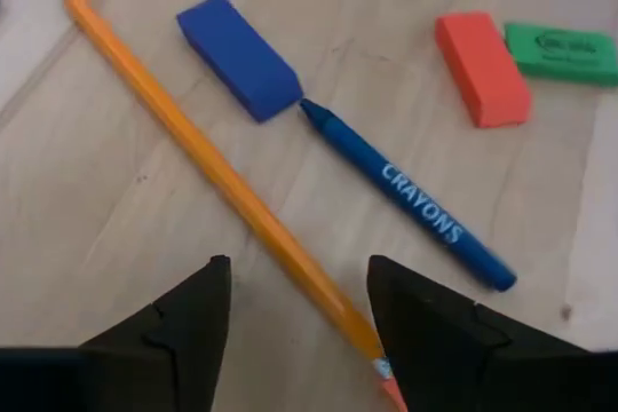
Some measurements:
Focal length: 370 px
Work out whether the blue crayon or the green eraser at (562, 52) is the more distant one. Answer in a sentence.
As for the blue crayon and the green eraser at (562, 52), the farther away is the green eraser.
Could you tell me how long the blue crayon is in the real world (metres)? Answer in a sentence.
The actual length of the blue crayon is close to 0.091 metres.
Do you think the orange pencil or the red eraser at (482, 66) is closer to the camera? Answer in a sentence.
The orange pencil and the red eraser at (482, 66) differ in depth, and the closer of them is the orange pencil.
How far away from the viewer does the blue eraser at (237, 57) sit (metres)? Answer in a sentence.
The distance from the camera to the blue eraser at (237, 57) is 0.130 metres.
